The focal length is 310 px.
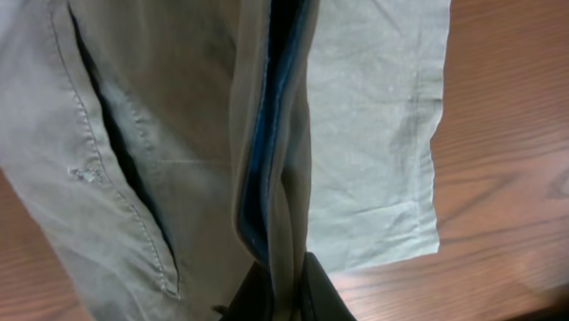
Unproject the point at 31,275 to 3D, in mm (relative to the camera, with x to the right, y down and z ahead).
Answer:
(-213, 97, 260)

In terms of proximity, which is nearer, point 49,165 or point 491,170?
point 49,165

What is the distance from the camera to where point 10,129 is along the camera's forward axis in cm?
21.6

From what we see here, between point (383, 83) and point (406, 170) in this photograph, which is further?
point (406, 170)

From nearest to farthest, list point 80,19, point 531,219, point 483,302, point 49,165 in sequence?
point 80,19 → point 49,165 → point 531,219 → point 483,302

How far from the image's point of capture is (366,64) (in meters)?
0.242

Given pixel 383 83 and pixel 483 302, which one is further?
pixel 483 302

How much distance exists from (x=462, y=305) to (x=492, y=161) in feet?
0.556

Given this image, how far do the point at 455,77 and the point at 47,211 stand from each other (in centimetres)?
34.5

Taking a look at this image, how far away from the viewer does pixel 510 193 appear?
30.2 centimetres

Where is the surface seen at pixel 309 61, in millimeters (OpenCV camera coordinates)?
(19, -75, 234)

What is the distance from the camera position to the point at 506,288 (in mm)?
342

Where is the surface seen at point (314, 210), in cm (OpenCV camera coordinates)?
(2.7, 4.4, 27.6)

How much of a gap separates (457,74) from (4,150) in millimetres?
352

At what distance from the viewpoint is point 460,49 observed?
0.814 ft

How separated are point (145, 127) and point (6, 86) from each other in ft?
0.301

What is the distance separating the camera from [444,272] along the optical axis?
0.322 m

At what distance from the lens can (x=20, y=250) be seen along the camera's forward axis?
25.2 centimetres

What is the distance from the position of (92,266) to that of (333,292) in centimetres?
25.6

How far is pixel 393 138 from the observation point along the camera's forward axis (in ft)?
0.868

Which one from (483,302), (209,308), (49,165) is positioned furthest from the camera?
(483,302)

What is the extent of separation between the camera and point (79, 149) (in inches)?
8.90

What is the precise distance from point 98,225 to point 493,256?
381mm
